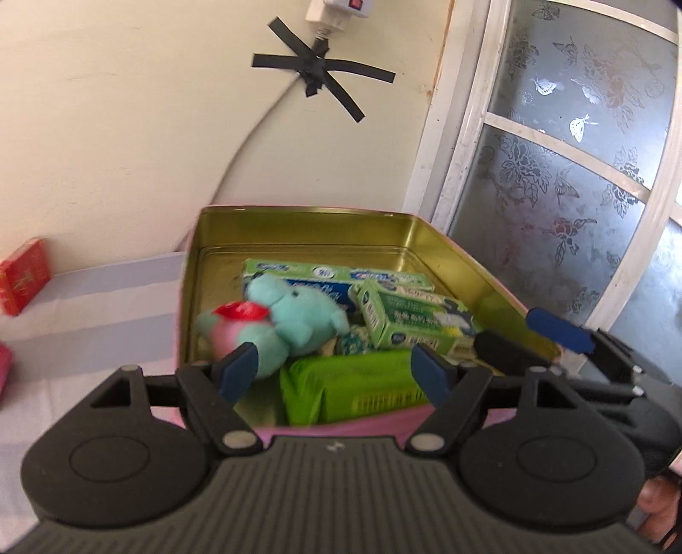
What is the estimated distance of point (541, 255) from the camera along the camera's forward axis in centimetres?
43.2

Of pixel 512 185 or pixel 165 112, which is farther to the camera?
pixel 512 185

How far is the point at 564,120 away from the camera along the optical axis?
1.139 ft

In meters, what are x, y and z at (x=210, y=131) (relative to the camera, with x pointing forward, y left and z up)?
(0.330, 0.144, 0.167)

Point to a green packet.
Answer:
[354,384]

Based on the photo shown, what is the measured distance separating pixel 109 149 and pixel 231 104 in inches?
6.01

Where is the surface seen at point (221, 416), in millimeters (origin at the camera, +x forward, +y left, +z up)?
(67, 27, -34)

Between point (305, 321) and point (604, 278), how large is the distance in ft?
1.437

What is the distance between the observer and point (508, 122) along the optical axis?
0.428m

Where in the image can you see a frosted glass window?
(563, 149)

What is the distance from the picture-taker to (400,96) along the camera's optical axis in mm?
451

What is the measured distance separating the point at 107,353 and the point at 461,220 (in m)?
0.575

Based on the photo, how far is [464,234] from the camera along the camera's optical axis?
21.93 inches

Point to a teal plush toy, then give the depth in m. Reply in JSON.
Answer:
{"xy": [294, 320], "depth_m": 0.216}

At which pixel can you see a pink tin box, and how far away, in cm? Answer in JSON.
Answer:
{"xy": [324, 222], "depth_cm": 40.7}

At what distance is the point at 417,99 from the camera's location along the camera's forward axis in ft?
1.549

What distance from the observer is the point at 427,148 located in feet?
1.709

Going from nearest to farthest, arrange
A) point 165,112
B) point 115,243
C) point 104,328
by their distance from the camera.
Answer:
point 104,328, point 165,112, point 115,243

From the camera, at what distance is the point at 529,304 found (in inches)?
18.31

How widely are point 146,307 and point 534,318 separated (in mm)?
343

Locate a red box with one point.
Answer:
(24, 277)

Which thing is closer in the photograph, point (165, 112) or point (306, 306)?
point (306, 306)
